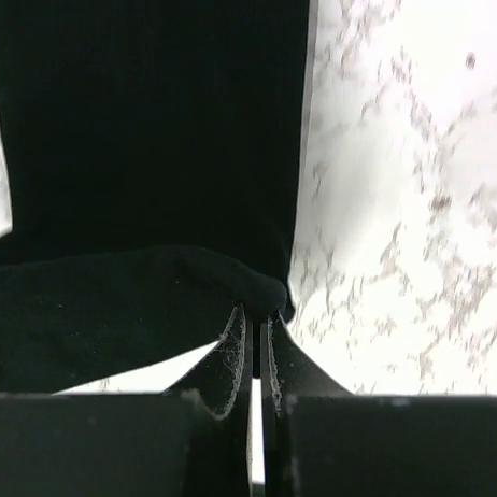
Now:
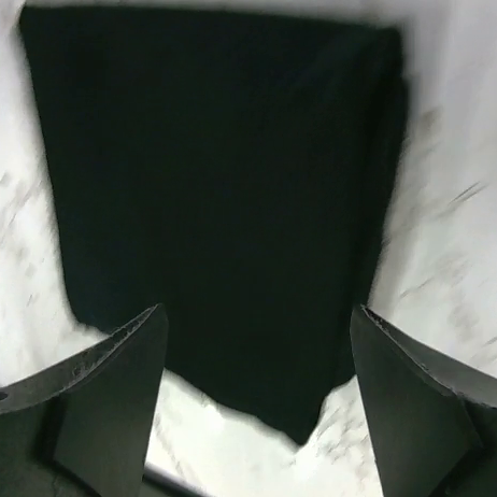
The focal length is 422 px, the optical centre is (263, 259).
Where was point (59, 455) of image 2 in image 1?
on the gripper
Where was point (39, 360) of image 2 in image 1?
out of view
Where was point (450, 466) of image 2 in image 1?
on the gripper
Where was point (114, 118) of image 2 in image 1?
out of view
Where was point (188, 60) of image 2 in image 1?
out of view
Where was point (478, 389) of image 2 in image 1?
on the gripper
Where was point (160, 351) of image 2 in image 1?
on the gripper
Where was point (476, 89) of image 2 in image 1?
out of view
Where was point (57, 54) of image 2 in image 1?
out of view
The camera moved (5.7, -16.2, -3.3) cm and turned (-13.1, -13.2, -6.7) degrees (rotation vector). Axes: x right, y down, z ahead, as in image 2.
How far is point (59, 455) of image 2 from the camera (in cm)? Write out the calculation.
Match in image 1: it moves with the camera, so can't triangulate
Depth ≈ 7.0 cm
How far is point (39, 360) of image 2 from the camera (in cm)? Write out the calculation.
Match in image 1: out of view, so can't triangulate
Depth ≈ 47.4 cm
